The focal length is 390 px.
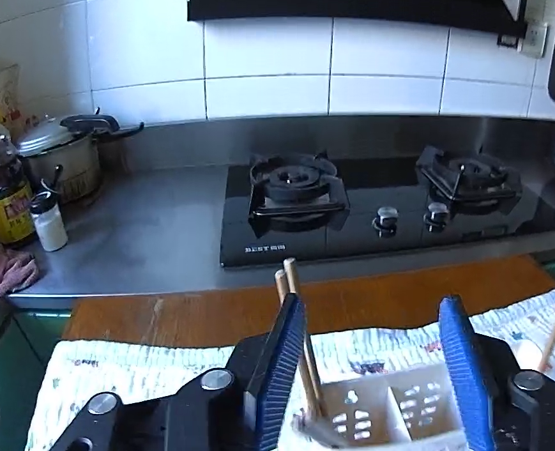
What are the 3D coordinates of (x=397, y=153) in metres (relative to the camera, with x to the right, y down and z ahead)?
(0.340, -0.207, 1.078)

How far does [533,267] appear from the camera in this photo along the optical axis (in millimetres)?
583

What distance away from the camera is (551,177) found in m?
0.928

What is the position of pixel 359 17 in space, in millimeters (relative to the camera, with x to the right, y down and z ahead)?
(178, -507, 851)

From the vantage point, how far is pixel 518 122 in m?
1.044

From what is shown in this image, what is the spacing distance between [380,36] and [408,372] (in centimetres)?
90.9

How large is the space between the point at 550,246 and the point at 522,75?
2.116 feet

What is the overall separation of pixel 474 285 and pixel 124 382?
1.747 ft

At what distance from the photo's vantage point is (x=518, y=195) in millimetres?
832

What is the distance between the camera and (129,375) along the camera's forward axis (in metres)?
0.459

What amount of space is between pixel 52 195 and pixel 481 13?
1123 millimetres

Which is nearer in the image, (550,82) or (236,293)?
(236,293)

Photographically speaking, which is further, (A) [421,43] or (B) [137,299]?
(A) [421,43]

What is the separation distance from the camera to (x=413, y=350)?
1.521 ft

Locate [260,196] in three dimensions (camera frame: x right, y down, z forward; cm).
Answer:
(-3.5, -5.9, 81.7)

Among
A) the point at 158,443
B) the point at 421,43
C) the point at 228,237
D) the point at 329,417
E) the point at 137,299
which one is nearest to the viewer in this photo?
the point at 158,443

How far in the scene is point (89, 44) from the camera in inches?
35.21

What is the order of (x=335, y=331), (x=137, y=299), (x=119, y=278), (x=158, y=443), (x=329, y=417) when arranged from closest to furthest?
(x=158, y=443) < (x=329, y=417) < (x=335, y=331) < (x=137, y=299) < (x=119, y=278)

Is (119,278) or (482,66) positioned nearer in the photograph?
(119,278)

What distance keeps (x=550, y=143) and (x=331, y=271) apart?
0.984 meters

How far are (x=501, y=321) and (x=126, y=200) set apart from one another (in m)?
0.823

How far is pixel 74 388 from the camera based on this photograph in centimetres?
43.4

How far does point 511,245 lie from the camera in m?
0.673
